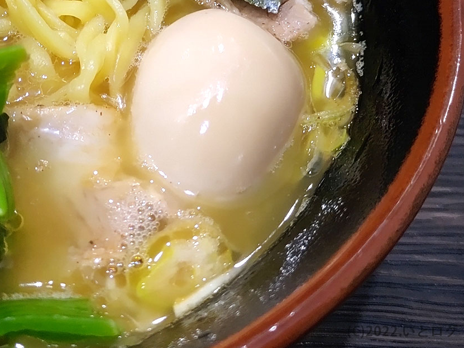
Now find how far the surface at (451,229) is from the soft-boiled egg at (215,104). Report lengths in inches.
3.3 in

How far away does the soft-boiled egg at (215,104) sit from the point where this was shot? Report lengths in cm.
22.2 cm

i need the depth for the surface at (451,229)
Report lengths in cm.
24.4 cm

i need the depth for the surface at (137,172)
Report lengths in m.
0.233 m

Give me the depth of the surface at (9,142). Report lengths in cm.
23.2 cm

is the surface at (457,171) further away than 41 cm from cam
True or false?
False

